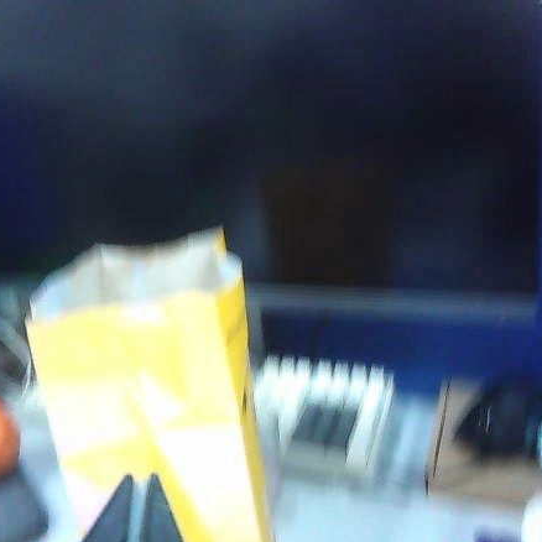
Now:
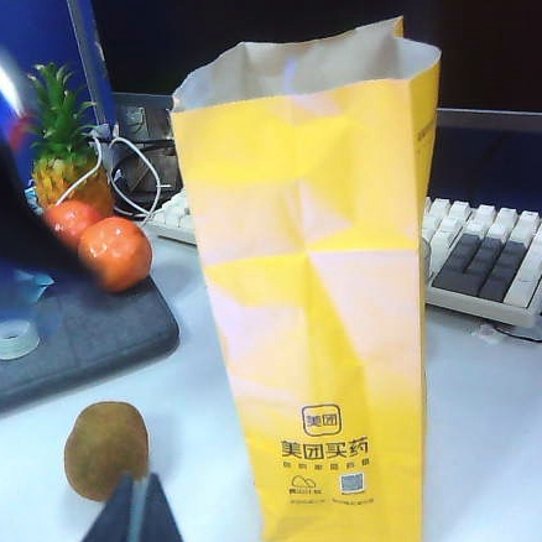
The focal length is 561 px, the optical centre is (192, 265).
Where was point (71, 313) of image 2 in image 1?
out of view
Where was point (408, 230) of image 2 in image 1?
[232, 414]
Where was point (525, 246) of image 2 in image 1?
[359, 410]
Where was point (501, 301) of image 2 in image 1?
[345, 460]
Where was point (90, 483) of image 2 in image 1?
out of view
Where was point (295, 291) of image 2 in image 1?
[144, 474]
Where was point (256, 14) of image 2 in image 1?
[117, 216]
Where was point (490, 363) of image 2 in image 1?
[342, 521]
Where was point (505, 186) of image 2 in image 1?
[337, 353]
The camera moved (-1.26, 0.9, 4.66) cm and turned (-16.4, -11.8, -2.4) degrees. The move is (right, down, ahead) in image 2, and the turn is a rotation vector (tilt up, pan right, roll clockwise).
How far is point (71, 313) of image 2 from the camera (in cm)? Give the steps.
In image 1: out of view, so can't triangulate
Depth ≈ 58.2 cm
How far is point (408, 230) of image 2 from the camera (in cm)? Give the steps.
In image 1: (232, 414)
Lens distortion: small
Without the rotation = (232, 414) rotated by (16.4, 11.8, 2.4) degrees = (346, 256)
Shift in x = 346 - 408 = -62 px
Pixels from centre = 346 - 192 = 154 px
Depth = (focal length × move right - pixels from centre × move ahead) / shift = (561 × (-1.26) - 154 × 4.66) / (-62) = (-706.86 - 717.64) / (-62) = -1424.5 / (-62) = 23.0 cm
